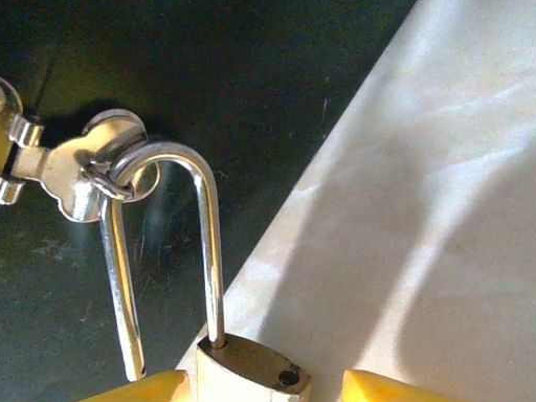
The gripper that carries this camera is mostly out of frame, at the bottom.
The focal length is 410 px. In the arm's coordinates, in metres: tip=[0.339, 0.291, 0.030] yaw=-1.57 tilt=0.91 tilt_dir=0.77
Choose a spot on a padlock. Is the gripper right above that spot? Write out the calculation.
Padlock: at (243, 394)
Going straight down, the gripper lands at: (288, 385)
Gap right in the picture ≈ -0.011 m
Gap up in the picture ≈ -0.003 m
Picture right, in the arm's axes = (cos(yaw), sin(yaw)) = (cos(-1.57), sin(-1.57)) = (0.001, -1.000)
Picture up, in the arm's axes = (-sin(yaw), cos(yaw)) = (1.000, 0.001)
Move = gap right × picture right + gap up × picture up = -0.011 × (0.001, -1.000) + (-0.003) × (1.000, 0.001) = (-0.003, 0.011) m
Goal = tip + move = (0.339, 0.291) + (-0.003, 0.011) = (0.336, 0.302) m
Length of the move = √((-0.003)² + 0.011²) = 0.011 m
Lined up (within 0.02 m)? 0.011 < 0.02, so yes
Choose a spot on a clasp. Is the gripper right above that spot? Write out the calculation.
Clasp: at (54, 163)
Going straight down, the gripper lands at: (288, 385)
Gap right in the picture ≈ -0.017 m
Gap up in the picture ≈ 0.047 m
Picture right, in the arm's axes = (cos(yaw), sin(yaw)) = (cos(-1.57), sin(-1.57)) = (0.001, -1.000)
Picture up, in the arm's axes = (-sin(yaw), cos(yaw)) = (1.000, 0.001)
Move = gap right × picture right + gap up × picture up = -0.017 × (0.001, -1.000) + 0.047 × (1.000, 0.001) = (0.047, 0.017) m
Goal = tip + move = (0.339, 0.291) + (0.047, 0.017) = (0.386, 0.308) m
Length of the move = √(0.047² + 0.017²) = 0.050 m
Lined up (within 0.02 m)? 0.050 ≥ 0.02, so no
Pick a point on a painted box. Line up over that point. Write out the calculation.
Painted box: at (243, 43)
Going straight down, the gripper lands at: (288, 385)
Gap right in the picture ≈ 0.008 m, ignoring height (the point only appears left of the landing spot because of the viewpoint)
Gap up in the picture ≈ 0.074 m
Picture right, in the arm's axes = (cos(yaw), sin(yaw)) = (cos(-1.57), sin(-1.57)) = (0.001, -1.000)
Picture up, in the arm's axes = (-sin(yaw), cos(yaw)) = (1.000, 0.001)
Move = gap right × picture right + gap up × picture up = 0.008 × (0.001, -1.000) + 0.074 × (1.000, 0.001) = (0.074, -0.008) m
Goal = tip + move = (0.339, 0.291) + (0.074, -0.008) = (0.413, 0.283) m
Length of the move = √(0.074² + (-0.008)²) = 0.074 m
Lined up already (within 0.02 m)? 0.074 ≥ 0.02, so no
